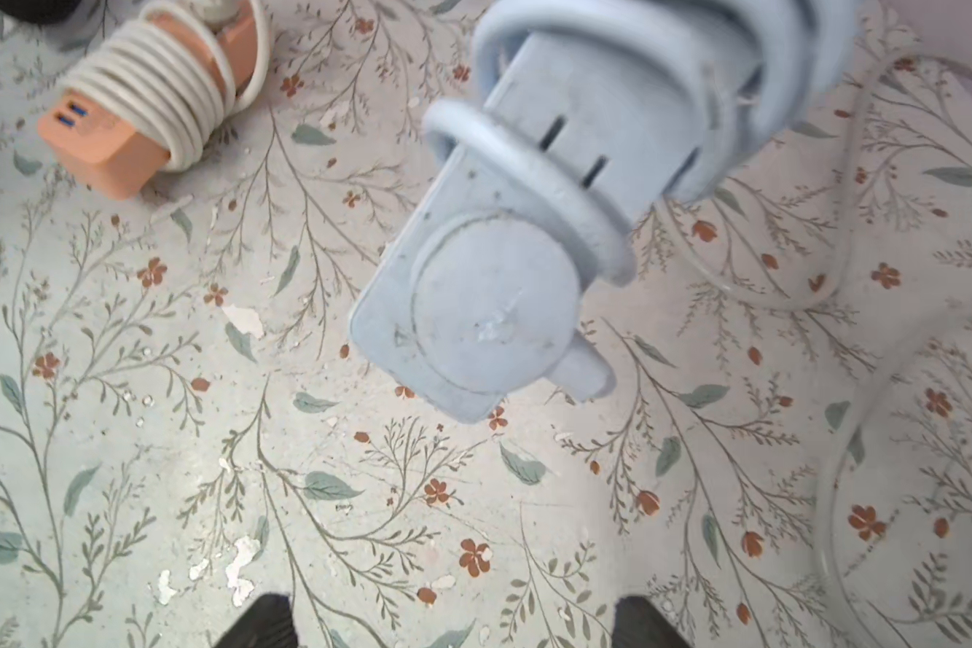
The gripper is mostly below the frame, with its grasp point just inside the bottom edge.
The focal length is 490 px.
Operator: In the wrist cam, what up/down offset separates the end effector's pointing axis from the orange power strip? Use a full sentence.
Robot: In the wrist view, the vertical jog that puts the tool tip in line with the orange power strip is 6.1cm up.
Operator: left or right of the gripper, the orange power strip? Use a full sentence.
Robot: To center on the orange power strip, the arm must translate left.
Operator: How much more must the gripper move forward for its fingers to be level with the orange power strip? Use a full sentence.
Robot: The along-axis distance from the fingertips to the orange power strip works out to 23.7cm.
